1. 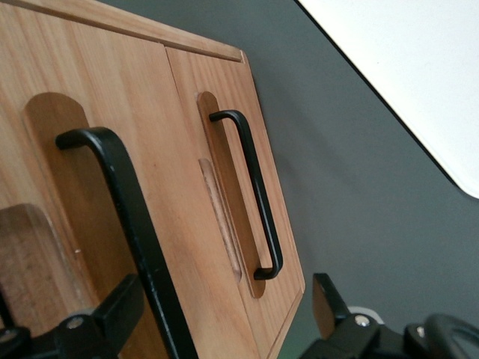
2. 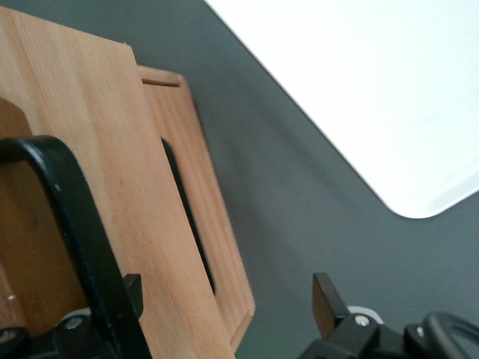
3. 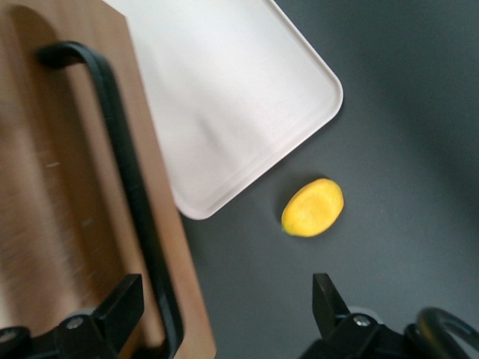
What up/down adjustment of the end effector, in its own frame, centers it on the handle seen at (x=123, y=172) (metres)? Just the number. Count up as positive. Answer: 0.057
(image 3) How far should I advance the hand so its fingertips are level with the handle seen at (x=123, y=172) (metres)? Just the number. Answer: 0.005
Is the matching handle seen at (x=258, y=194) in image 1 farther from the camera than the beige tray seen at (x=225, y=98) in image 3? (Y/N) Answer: N
